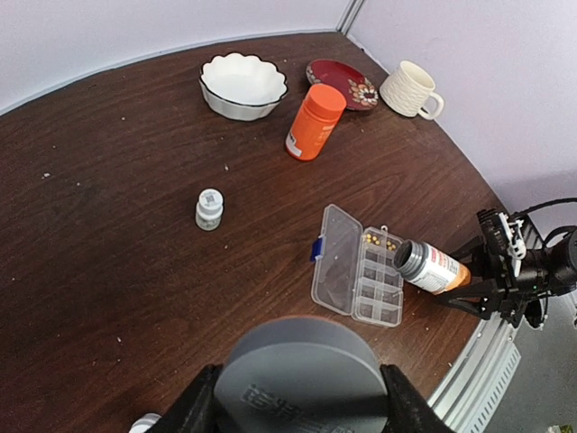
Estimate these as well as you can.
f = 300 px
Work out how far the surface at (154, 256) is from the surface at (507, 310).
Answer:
43.1 centimeters
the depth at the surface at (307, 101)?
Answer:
36.2 centimeters
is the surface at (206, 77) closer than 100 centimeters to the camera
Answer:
yes
